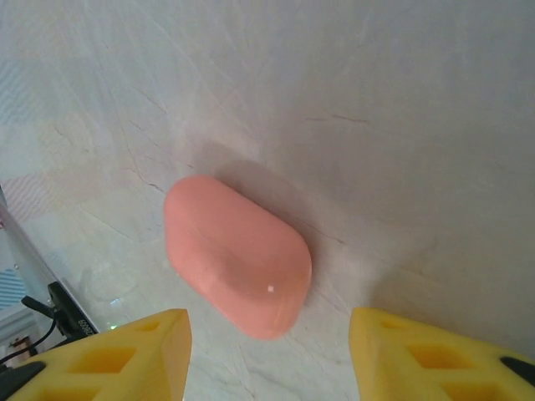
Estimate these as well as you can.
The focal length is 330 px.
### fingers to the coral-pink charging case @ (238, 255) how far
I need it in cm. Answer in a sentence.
From the end effector fingertips to the coral-pink charging case @ (238, 255) it is 2.2 cm.

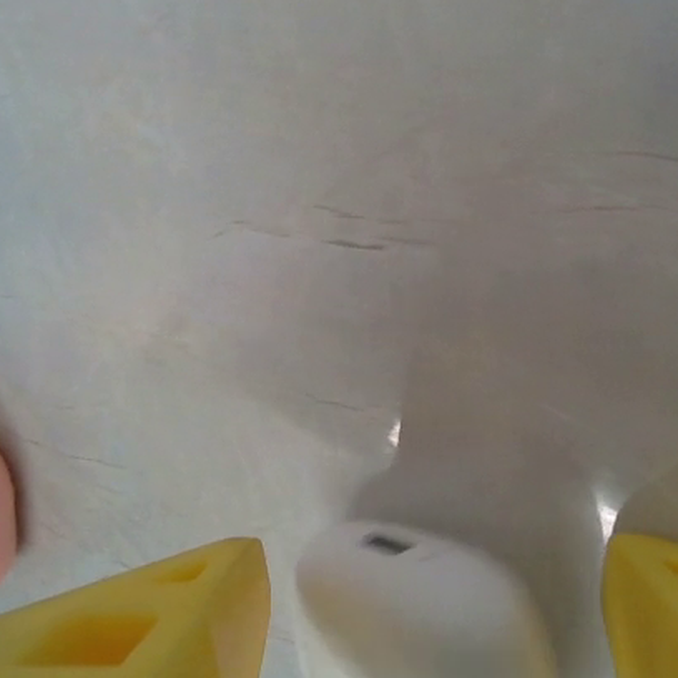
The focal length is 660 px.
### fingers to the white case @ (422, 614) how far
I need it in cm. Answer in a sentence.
From the end effector fingertips to the white case @ (422, 614) it is 0.6 cm.

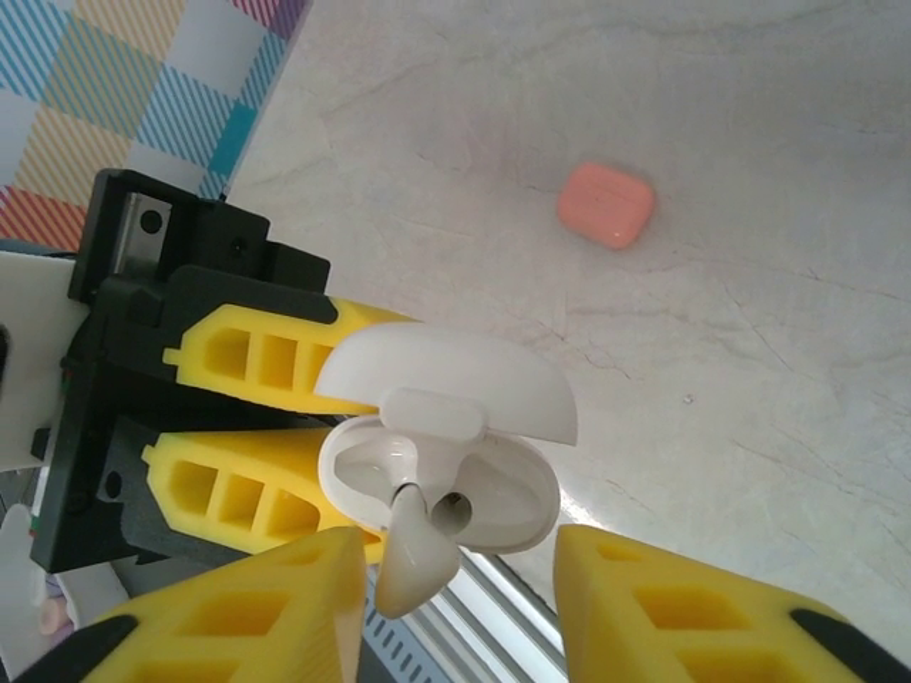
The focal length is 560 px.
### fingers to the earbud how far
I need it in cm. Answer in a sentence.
From the end effector fingertips to the earbud it is 0.8 cm.

